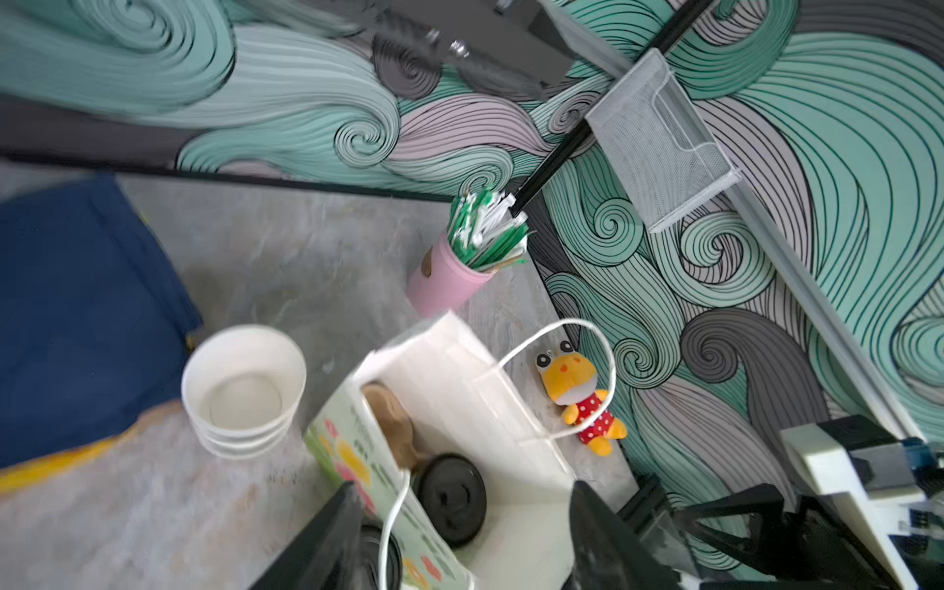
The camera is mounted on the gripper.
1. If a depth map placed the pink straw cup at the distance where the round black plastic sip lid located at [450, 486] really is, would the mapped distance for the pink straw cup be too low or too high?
Too low
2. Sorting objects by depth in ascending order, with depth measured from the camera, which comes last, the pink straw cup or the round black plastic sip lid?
The pink straw cup
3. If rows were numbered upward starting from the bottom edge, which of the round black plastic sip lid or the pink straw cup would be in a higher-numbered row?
The pink straw cup
